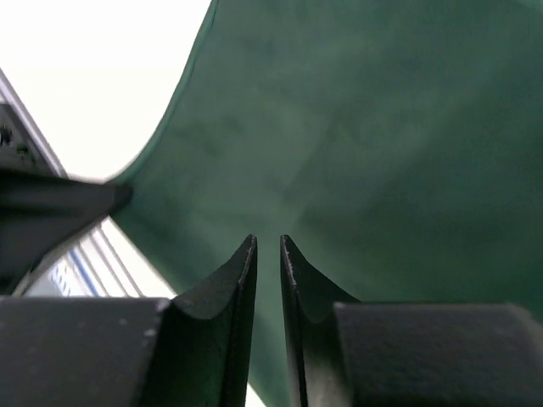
What's the z-distance of the cloth @ column 382, row 127 from the camera?
=> 5.9 inches
What's the z-distance of the point at column 194, row 19 from the camera?
=> 8.4 inches
What's the z-distance of the point at column 111, row 161 from the camera?
=> 11.6 inches
What's the z-distance of the point at column 213, row 112 from the camera?
=> 8.3 inches
What's the z-distance of the point at column 78, row 180 from the camera?
=> 8.6 inches
What's the z-distance of the point at column 372, row 203 from the camera?
=> 6.2 inches
I'd like to know how much farther the point at column 81, row 108 is than the point at column 20, row 188 from where the camera is.
=> 4.5 inches
What's the straight distance from the cloth @ column 382, row 127 over to the point at column 372, row 203?
=> 1.4 inches
